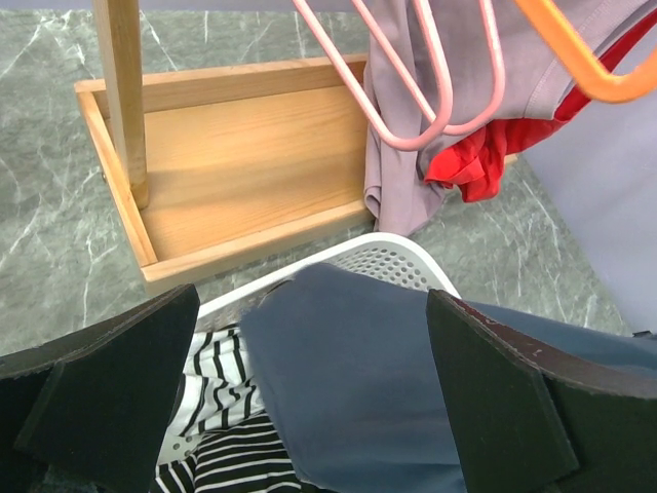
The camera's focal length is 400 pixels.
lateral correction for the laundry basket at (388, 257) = 2.9 in to the right
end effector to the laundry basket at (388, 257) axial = 8.0 in
